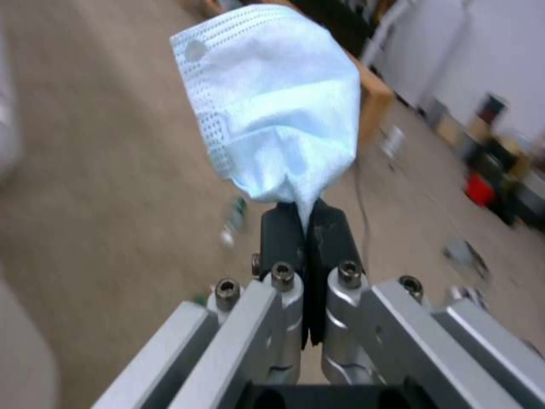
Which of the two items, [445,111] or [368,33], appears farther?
[445,111]

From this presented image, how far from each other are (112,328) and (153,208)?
310mm

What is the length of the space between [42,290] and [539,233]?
12.745 ft

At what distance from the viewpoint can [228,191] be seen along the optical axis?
1041 mm

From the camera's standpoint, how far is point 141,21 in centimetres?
162.8

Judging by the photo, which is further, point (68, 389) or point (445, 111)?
point (445, 111)

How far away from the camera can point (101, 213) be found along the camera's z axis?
75.4cm

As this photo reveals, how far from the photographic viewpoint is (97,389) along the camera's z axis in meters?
0.514

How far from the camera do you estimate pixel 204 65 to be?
0.339ft

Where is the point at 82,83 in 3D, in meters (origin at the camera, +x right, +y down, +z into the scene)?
(-0.717, -0.351, 1.048)

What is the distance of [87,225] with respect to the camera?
2.345ft

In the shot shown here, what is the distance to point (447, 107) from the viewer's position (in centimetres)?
381.6

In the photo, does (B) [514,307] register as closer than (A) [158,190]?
No

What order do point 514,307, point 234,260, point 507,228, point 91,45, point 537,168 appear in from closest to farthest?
1. point 234,260
2. point 91,45
3. point 514,307
4. point 507,228
5. point 537,168

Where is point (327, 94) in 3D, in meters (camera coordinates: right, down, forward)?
(0.021, -0.032, 0.105)

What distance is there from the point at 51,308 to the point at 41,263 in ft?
0.308

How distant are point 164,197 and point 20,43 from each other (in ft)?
2.452

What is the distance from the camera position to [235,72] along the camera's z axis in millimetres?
104

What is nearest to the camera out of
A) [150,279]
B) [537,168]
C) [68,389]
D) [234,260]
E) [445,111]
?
[68,389]

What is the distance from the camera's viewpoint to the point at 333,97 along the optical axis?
0.105 metres

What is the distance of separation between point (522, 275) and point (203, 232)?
2.212 metres

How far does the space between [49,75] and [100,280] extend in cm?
71.7

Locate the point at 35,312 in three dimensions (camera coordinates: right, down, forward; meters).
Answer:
(-0.474, 0.160, 0.556)
